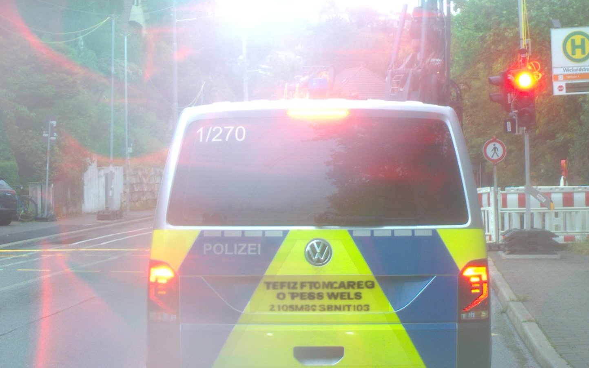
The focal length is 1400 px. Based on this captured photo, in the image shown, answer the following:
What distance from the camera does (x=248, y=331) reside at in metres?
6.98

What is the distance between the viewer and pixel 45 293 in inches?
691

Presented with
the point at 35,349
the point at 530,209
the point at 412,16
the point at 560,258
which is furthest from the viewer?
the point at 412,16

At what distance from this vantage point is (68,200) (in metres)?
42.9

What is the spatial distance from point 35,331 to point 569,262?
10.0m

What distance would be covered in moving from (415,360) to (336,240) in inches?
28.3

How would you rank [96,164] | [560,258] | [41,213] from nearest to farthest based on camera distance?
1. [560,258]
2. [41,213]
3. [96,164]

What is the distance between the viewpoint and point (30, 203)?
122 ft

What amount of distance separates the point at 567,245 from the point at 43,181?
2303 cm

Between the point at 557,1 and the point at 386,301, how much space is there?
1083 inches

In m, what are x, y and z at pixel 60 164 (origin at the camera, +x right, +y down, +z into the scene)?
(-6.77, -0.57, 40.51)

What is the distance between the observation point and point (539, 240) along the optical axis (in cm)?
2398

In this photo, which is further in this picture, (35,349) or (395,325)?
(35,349)

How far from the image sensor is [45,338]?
13.4m

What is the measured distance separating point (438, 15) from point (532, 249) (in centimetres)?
3586

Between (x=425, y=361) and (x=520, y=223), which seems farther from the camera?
(x=520, y=223)

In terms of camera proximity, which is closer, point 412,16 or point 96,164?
point 96,164

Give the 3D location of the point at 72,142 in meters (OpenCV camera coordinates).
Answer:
(-6.96, -1.30, 44.03)

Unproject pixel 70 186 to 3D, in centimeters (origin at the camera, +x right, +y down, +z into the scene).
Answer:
(-690, 8, 4330)

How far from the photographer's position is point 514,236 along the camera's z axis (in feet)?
73.9

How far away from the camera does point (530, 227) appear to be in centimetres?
2428

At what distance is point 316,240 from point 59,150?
1475 inches

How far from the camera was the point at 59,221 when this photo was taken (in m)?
39.2
